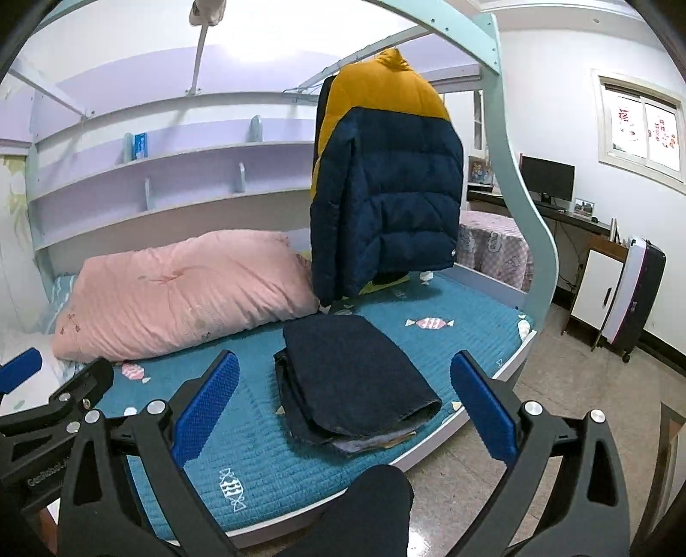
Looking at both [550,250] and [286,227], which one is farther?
[286,227]

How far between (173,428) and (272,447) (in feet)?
1.586

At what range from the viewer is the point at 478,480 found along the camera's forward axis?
2.093 feet

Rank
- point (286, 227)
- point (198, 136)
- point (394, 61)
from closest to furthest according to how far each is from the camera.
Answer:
point (394, 61)
point (198, 136)
point (286, 227)

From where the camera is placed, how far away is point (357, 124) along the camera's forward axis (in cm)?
57.5

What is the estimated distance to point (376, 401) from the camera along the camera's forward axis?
1.479ft

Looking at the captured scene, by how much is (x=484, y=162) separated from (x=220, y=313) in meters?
2.332

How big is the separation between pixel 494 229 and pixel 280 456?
1.122 metres

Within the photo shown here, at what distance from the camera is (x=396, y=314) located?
2.945 feet

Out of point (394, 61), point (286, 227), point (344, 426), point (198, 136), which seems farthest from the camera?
point (286, 227)

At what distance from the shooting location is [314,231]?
2.284 ft

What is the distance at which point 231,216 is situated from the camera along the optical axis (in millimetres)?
1231

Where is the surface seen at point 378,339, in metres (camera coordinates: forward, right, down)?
(0.591, 0.091, 0.127)

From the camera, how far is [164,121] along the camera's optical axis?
2.929 feet

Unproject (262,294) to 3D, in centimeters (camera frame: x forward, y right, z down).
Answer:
(75.6, -22.3, 3.0)

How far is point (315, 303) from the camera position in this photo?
84.4 cm

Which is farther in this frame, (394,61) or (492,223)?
(492,223)

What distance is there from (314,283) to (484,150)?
6.582ft

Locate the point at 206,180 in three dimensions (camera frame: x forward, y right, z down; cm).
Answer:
(110.9, -64.4, -50.8)

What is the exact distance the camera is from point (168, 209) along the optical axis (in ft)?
3.462

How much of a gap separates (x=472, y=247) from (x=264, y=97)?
1.266m

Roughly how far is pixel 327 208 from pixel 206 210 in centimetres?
82.6

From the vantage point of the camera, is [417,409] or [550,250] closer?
[417,409]
